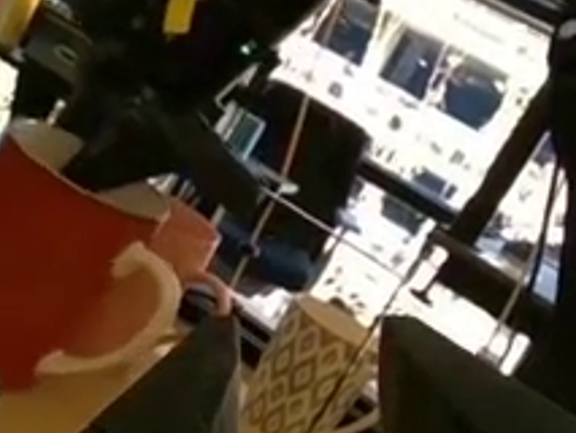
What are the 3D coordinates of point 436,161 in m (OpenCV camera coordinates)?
(0.516, -0.196, 3.129)

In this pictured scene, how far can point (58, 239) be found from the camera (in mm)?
418

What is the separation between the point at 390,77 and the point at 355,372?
260.5 centimetres

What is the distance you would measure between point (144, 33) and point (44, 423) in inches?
7.90

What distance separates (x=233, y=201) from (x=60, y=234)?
8.5 cm

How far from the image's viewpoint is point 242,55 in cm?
45.0

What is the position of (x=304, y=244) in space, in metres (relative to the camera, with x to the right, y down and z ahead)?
(0.048, 0.094, 2.946)

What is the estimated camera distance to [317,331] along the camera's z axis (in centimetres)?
64.4

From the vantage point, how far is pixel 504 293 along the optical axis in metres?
1.285

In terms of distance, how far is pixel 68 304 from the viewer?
0.433 m

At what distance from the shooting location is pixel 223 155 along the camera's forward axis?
0.422 metres

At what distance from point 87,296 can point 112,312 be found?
1.8 centimetres

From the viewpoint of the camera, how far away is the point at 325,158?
2.872 m

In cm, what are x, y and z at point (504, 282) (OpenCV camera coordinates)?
(30.7, 9.4, 128.2)

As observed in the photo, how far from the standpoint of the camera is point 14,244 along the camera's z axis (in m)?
0.421

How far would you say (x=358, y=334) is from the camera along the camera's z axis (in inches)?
25.50
